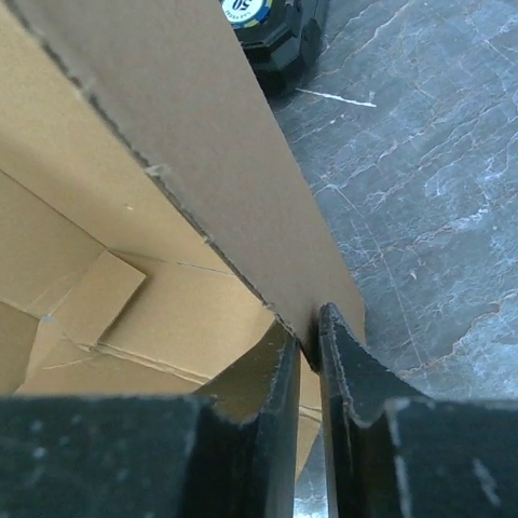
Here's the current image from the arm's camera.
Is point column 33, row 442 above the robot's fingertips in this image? No.
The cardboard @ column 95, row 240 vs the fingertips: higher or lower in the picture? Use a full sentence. In the picture, the cardboard @ column 95, row 240 appears higher than the fingertips.
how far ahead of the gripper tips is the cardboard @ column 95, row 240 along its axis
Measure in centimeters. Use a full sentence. Along the gripper's pointing direction, the cardboard @ column 95, row 240 lies ahead of the fingertips by 10.1 cm.
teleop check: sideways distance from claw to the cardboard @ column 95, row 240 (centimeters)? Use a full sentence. To be in line with the cardboard @ column 95, row 240, the fingertips should slide 12.7 cm to the left.
